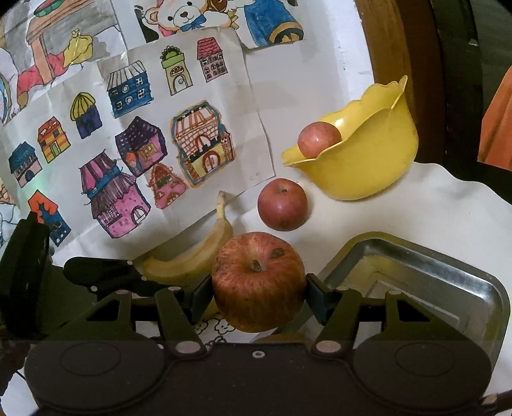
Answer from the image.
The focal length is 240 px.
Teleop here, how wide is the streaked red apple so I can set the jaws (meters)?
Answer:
0.049 m
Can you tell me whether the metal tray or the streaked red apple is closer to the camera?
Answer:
The streaked red apple
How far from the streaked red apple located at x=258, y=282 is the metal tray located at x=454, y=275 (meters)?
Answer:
0.216 m
